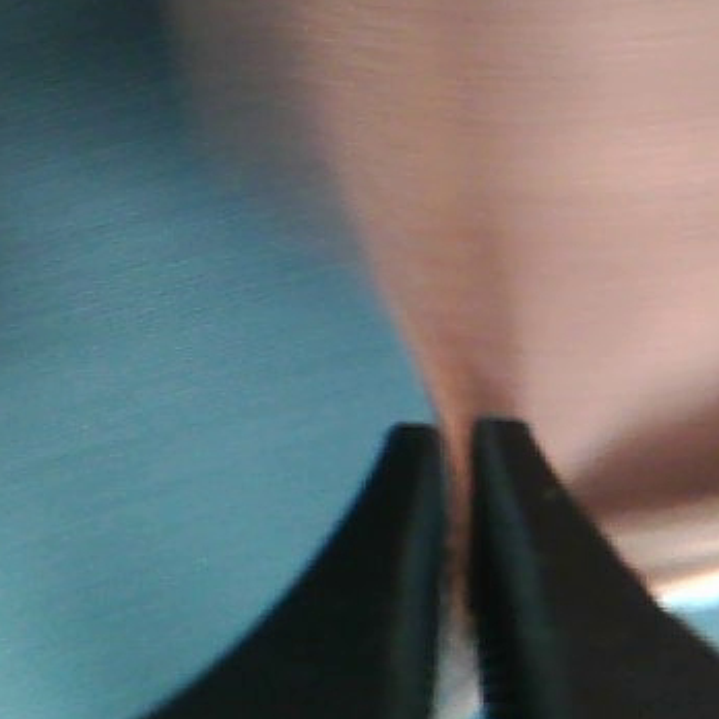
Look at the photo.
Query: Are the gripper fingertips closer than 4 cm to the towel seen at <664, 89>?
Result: No
